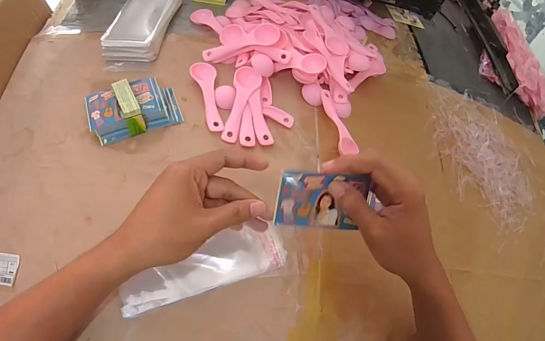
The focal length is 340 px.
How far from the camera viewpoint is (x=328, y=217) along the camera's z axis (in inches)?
12.74

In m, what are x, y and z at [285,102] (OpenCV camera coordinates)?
(0.020, -0.095, 0.470)

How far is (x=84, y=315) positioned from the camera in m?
0.25

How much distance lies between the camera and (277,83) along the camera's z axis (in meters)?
0.48

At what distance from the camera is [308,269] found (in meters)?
0.38

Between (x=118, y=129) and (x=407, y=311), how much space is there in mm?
435

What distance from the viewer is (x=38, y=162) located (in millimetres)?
345

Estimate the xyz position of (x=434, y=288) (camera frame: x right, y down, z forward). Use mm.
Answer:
(167, 107, 295)

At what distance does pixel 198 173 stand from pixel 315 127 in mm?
224

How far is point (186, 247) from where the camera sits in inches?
10.78

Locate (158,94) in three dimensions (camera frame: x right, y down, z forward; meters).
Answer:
(-0.142, -0.101, 0.409)

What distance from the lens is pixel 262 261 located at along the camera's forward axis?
36.3cm

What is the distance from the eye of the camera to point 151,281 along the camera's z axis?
32.4 cm

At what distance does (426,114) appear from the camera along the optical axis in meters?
0.54
